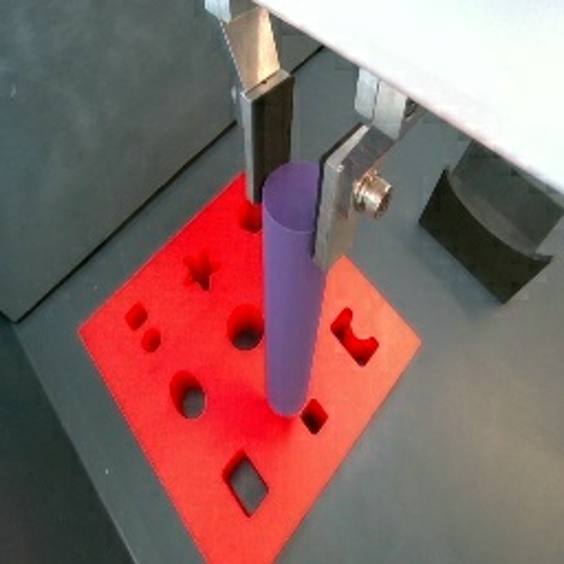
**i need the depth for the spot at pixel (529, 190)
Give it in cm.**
40.4

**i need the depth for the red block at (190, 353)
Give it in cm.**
31.4

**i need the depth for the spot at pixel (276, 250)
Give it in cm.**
16.0

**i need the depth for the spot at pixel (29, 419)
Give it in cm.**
30.3

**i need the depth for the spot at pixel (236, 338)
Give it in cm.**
36.2

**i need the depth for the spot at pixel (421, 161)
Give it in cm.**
45.7

